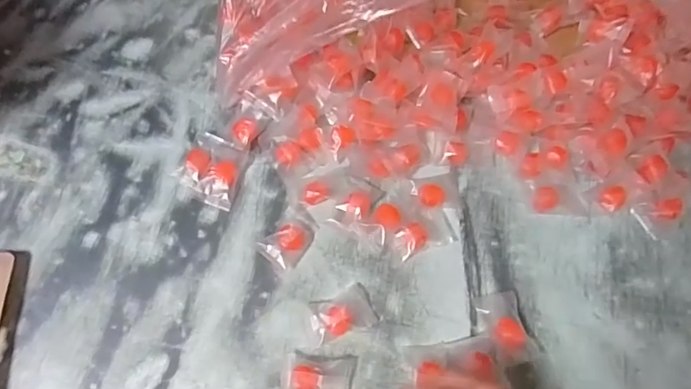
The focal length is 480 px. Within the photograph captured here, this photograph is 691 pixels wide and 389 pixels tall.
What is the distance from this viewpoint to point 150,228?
401mm

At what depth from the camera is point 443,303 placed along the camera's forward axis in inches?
14.94

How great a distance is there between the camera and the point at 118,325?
36.8 centimetres

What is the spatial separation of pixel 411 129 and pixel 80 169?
294mm

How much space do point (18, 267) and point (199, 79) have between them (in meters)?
0.223

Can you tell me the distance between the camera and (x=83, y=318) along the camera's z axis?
371mm

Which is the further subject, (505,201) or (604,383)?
(505,201)

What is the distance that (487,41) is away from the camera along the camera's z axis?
1.408 ft

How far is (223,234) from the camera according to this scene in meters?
0.399

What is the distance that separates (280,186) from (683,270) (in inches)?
13.42

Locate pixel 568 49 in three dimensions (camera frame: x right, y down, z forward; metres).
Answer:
(0.216, -0.140, 0.465)

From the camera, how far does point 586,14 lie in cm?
46.2

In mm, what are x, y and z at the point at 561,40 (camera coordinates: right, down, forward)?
(211, -150, 469)

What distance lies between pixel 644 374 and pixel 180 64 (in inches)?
18.82

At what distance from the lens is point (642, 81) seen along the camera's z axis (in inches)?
16.59

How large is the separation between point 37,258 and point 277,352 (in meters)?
0.211

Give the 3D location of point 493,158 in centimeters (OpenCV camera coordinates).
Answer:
(13.2, -3.2, 42.9)

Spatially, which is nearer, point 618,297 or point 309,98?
point 618,297

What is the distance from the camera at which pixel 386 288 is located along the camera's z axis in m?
0.385

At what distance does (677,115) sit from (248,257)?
1.287 feet

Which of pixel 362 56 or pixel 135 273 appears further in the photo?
pixel 362 56
